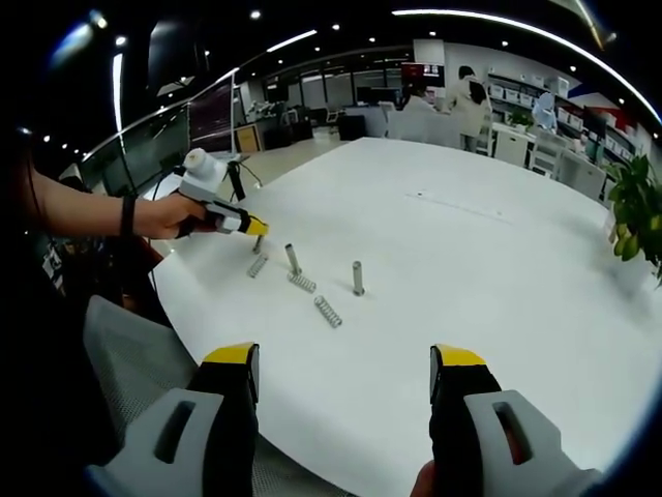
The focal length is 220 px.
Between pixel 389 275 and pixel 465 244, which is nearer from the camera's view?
pixel 389 275

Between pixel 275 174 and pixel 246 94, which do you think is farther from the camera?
pixel 246 94

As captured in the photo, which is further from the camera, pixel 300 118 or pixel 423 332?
pixel 300 118

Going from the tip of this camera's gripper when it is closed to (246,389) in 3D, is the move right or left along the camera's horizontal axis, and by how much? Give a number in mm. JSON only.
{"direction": "left", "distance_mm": 41}

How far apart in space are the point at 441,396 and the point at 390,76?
231.80 inches

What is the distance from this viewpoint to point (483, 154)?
207.8 centimetres

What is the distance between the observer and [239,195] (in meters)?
0.756

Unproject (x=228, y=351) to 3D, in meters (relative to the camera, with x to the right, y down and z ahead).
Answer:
(-0.054, 0.048, 0.089)

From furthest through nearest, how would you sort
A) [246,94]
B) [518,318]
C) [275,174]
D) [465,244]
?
1. [246,94]
2. [275,174]
3. [465,244]
4. [518,318]

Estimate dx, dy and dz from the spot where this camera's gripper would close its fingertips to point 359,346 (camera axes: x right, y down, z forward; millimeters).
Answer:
(21, 55, 130)

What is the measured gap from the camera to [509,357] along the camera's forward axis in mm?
198

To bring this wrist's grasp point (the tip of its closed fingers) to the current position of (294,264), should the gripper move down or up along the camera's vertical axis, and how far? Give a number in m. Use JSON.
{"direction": "up", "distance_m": 0.043}

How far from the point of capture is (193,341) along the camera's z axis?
0.895 ft

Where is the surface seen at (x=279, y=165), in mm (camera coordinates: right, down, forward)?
(-1014, -1491, 3414)

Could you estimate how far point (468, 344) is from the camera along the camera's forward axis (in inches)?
9.06

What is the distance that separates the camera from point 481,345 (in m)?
0.224

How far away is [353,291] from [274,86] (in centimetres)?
641.7

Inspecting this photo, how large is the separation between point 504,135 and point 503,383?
2922mm

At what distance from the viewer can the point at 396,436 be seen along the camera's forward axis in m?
0.164

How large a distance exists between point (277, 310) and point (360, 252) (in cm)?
17.4

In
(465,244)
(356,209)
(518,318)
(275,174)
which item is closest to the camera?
(518,318)

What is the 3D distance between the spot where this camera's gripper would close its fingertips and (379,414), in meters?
0.134

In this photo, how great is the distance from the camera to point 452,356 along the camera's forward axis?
0.281 feet

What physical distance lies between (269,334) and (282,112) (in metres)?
5.592

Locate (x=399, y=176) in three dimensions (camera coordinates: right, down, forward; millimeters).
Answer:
(186, -236, 632)

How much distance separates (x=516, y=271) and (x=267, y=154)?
16.022 feet

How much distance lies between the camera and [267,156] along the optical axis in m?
4.085
